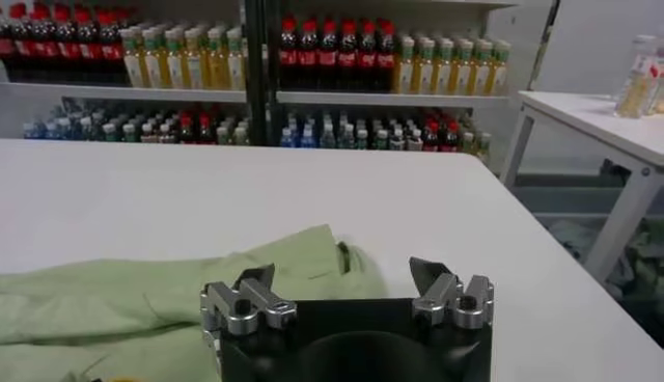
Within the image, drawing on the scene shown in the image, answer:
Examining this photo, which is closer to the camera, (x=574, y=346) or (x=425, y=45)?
(x=574, y=346)

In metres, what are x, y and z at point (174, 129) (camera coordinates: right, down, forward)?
(-0.639, -0.261, 1.358)

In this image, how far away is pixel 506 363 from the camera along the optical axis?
27.2cm

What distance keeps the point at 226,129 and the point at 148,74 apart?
0.325 m

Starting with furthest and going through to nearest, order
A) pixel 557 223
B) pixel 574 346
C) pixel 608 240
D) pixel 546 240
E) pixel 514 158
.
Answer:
pixel 557 223
pixel 514 158
pixel 608 240
pixel 546 240
pixel 574 346

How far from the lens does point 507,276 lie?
1.180ft

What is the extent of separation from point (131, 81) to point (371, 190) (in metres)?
1.163

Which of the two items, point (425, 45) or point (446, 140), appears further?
point (446, 140)

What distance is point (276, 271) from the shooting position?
1.136ft

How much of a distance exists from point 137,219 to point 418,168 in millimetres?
420

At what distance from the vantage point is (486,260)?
0.382 meters

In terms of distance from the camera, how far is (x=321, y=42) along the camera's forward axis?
1228 millimetres

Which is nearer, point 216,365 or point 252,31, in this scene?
point 216,365

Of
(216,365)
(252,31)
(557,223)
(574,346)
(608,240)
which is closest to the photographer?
(216,365)

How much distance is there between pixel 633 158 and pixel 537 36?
1.999 ft

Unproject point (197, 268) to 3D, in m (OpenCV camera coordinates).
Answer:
(-0.141, 0.074, 0.350)

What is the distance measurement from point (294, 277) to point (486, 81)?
1231 mm

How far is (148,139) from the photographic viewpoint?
4.334ft

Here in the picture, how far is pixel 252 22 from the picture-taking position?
1079mm

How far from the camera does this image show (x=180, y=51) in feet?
3.988

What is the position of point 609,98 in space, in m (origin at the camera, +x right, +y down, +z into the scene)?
(0.894, -0.317, 1.114)

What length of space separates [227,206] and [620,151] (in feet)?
2.818

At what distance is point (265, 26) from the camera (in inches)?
43.61
